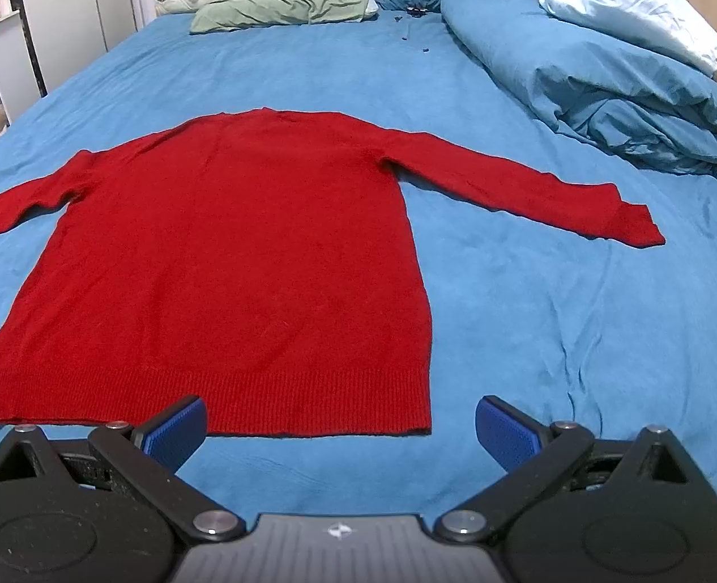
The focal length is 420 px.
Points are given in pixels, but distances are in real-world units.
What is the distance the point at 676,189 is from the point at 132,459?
880 millimetres

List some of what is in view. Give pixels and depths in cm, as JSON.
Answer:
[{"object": "soft red knitted sweater", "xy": [230, 245], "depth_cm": 41.0}]

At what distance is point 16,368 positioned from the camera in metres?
0.277

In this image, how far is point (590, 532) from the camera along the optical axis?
0.162 feet

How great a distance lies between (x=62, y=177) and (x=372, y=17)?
50.26 inches

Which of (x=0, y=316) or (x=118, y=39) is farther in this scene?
(x=118, y=39)

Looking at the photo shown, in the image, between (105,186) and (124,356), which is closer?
(124,356)

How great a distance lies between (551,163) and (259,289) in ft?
1.646

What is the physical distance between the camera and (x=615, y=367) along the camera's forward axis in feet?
1.107

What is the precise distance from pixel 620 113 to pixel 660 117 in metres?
0.104

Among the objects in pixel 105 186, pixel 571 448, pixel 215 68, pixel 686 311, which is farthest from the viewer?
pixel 215 68

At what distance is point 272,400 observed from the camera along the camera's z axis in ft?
0.975

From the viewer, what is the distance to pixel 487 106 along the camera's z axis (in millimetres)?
746

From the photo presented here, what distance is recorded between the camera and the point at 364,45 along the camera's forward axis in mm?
1049

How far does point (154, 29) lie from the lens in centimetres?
125.5

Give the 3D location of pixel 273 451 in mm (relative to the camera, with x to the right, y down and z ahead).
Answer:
(-59, 110, 272)

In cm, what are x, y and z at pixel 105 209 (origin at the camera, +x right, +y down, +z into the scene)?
(-32.0, -10.8, 45.9)

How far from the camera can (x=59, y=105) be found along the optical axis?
2.471 ft
